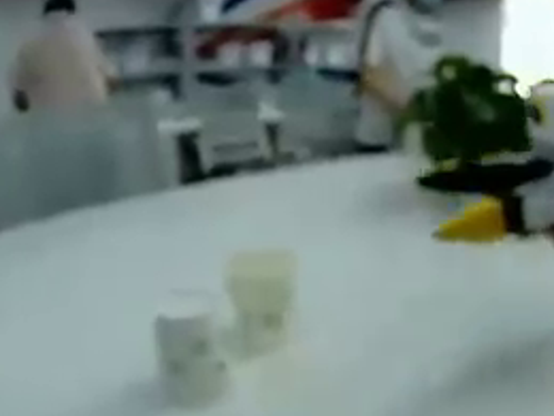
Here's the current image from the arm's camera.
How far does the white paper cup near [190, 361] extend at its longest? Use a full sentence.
In the real world, the longest dimension of the white paper cup near [190, 361] is about 9.4 centimetres.

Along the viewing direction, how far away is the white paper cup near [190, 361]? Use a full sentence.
The camera sees the white paper cup near [190, 361] at a depth of 34.5 centimetres.

